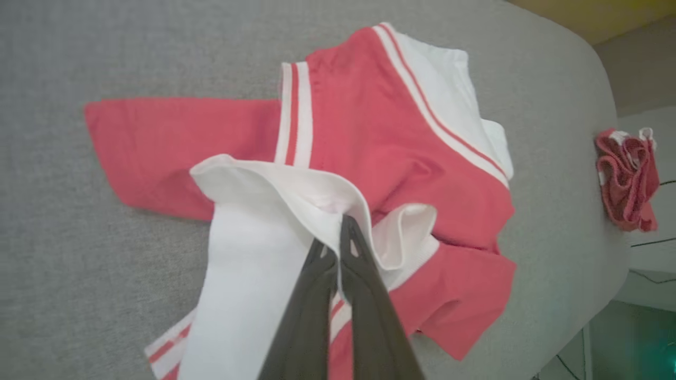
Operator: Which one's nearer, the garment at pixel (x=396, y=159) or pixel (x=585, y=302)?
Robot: the garment at pixel (x=396, y=159)
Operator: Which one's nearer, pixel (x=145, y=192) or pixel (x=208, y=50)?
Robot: pixel (x=145, y=192)
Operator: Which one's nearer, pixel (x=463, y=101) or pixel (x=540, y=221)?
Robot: pixel (x=463, y=101)
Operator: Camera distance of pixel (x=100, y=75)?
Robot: 126mm
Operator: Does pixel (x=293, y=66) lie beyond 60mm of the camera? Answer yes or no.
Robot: yes
